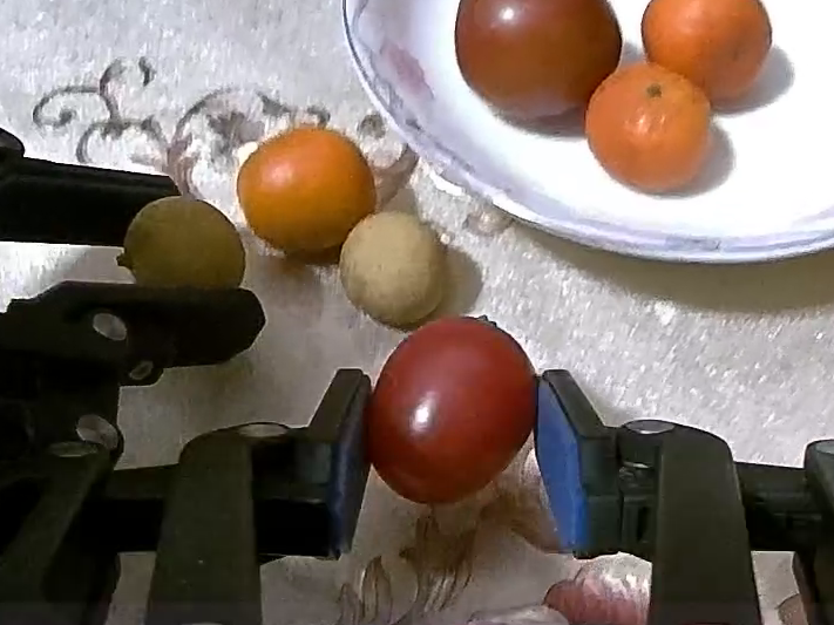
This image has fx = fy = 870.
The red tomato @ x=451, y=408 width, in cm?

Around 3.1 centimeters.

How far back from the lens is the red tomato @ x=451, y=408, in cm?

Around 12.9 centimeters.

